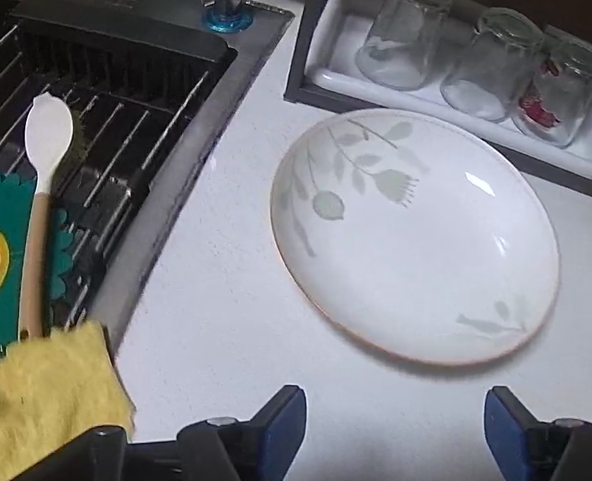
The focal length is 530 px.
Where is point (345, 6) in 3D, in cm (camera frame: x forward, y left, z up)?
(45.6, -3.8, 21.7)

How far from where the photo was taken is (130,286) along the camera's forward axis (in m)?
0.293

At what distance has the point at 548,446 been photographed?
0.309 feet

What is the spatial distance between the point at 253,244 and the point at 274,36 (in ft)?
0.707

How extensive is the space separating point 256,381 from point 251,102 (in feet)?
0.693

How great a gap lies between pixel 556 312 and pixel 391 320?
125 mm

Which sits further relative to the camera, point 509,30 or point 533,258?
point 509,30

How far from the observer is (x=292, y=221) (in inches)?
12.16

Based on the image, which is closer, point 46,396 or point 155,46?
point 46,396

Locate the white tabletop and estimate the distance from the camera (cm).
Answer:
(229,228), 32.5 cm

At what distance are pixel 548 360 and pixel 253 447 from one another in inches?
10.63

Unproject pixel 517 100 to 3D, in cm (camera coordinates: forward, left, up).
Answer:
(41.4, -18.6, 12.4)

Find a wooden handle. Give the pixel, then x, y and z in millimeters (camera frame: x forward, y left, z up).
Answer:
[36,255], at (357, 194, -8)

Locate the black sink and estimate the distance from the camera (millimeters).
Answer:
[46,66], 458 millimeters

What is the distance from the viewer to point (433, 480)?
0.839ft

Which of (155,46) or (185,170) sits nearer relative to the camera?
(185,170)

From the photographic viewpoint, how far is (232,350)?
282mm

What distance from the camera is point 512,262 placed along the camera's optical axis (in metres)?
0.326

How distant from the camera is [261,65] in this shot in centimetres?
41.4

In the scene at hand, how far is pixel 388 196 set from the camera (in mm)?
350
